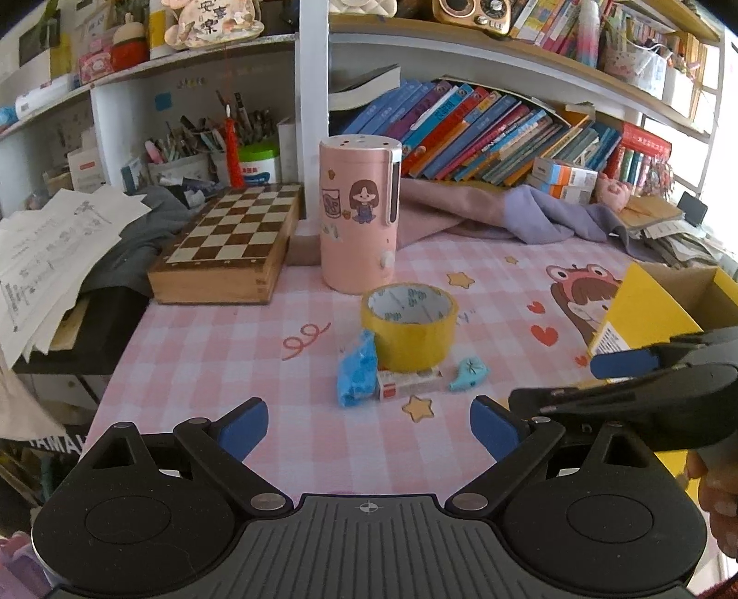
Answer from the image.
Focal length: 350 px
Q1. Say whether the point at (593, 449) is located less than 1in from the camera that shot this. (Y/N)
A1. N.

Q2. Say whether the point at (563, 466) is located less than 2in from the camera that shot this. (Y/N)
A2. N.

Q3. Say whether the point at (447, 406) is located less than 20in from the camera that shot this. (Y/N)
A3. Y.

